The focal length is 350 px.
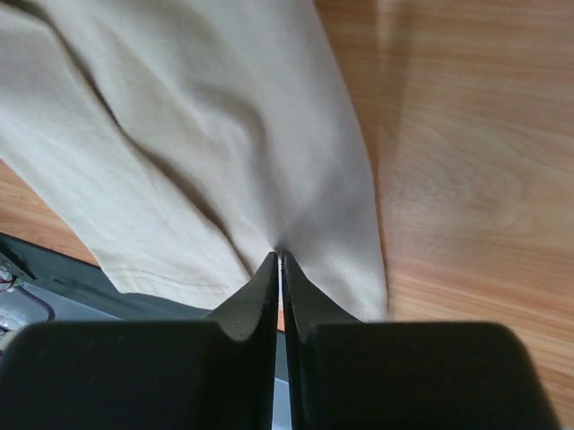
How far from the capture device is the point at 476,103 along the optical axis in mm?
86

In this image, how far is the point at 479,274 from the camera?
0.13 meters

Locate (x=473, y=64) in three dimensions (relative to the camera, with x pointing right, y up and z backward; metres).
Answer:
(0.044, 0.035, -0.079)

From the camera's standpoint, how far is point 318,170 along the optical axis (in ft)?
0.40

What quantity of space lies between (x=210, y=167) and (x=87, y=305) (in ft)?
1.15

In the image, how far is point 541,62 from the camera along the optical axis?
74 millimetres

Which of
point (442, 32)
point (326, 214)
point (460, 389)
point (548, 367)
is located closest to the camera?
point (460, 389)

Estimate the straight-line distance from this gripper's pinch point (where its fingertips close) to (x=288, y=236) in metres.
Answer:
0.01

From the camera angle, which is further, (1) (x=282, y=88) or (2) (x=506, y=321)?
(2) (x=506, y=321)

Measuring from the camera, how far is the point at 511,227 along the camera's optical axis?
11.1 centimetres

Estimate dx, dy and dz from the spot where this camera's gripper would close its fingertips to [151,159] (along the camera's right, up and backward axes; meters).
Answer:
(-0.056, 0.044, -0.001)

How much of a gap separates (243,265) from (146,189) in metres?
0.06

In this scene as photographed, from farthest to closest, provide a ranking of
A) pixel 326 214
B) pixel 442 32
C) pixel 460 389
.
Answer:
pixel 326 214
pixel 442 32
pixel 460 389

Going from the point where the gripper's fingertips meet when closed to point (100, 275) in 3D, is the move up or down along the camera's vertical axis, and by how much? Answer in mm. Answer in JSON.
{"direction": "down", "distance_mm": 35}

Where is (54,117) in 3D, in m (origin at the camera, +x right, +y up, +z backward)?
(-0.101, 0.042, -0.151)

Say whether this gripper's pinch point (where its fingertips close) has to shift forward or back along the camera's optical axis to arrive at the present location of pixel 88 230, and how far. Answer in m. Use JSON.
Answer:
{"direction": "forward", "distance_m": 0.074}

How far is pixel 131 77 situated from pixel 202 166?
0.134ft

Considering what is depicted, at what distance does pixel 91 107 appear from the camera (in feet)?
0.46

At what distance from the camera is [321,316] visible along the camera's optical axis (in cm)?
8.2

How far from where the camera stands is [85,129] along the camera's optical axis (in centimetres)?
15.0

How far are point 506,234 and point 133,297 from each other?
0.30 meters

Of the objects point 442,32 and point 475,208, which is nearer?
point 442,32

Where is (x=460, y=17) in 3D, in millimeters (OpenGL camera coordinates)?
(38, 42, -73)

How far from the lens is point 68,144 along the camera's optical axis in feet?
0.53

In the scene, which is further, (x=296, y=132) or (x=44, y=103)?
(x=44, y=103)

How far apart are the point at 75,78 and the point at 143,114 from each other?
29mm

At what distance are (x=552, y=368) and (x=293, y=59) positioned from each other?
0.19 meters
